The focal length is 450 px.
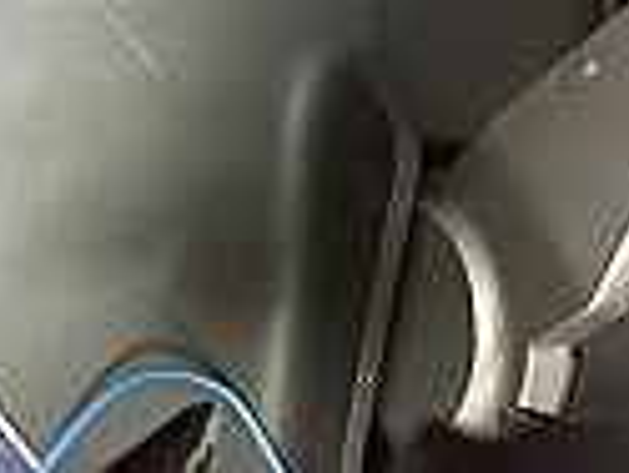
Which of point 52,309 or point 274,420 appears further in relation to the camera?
point 274,420

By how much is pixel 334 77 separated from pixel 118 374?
156 millimetres

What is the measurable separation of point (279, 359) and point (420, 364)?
0.06m

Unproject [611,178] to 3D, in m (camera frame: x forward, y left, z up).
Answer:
(0.131, -0.082, 0.016)

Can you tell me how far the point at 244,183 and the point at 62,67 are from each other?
0.08m

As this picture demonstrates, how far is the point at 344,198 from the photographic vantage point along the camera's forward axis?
0.19 m

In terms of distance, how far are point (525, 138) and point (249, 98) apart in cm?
10.7

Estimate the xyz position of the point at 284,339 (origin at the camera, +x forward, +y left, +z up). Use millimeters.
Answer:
(207, 14, -48)

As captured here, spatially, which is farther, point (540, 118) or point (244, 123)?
point (244, 123)

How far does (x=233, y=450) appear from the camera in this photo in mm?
210

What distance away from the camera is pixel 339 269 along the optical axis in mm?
194

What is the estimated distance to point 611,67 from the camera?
5.31 inches

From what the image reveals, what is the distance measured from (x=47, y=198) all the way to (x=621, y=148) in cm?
19.0

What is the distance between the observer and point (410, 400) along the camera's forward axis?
0.18 m

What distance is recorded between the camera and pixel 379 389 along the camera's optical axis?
0.20 metres

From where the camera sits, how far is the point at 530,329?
148mm

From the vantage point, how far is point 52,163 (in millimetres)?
166

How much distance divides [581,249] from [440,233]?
4.6 centimetres

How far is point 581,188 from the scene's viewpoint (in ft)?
0.45

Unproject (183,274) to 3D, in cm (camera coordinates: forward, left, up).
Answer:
(19.0, 5.6, -1.6)

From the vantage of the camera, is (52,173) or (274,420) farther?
(274,420)
